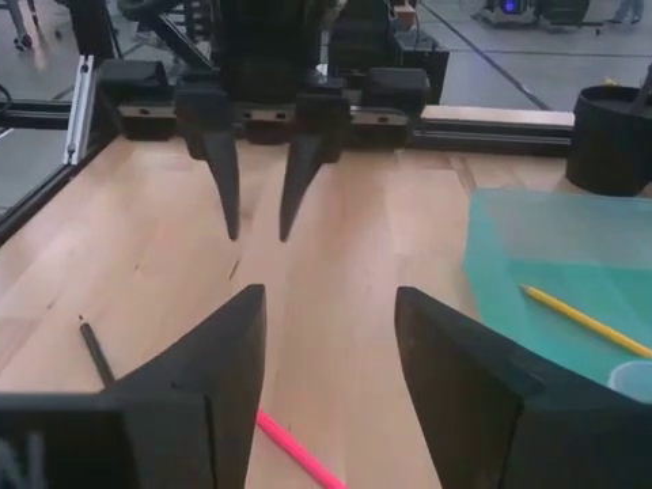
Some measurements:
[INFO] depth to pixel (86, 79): 56.0cm.
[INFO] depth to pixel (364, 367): 31.8cm.
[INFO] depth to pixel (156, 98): 24.4cm.
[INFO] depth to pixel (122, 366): 30.0cm.
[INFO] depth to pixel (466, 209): 50.6cm.
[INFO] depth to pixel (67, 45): 368.0cm.
